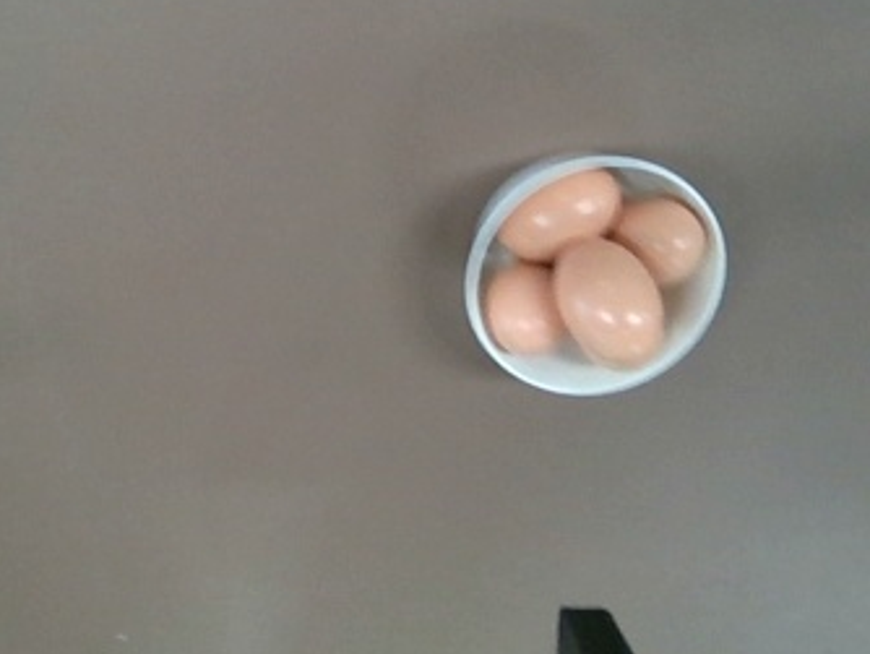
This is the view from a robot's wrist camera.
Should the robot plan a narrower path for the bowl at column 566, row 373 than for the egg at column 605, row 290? no
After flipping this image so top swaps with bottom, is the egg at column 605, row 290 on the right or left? right
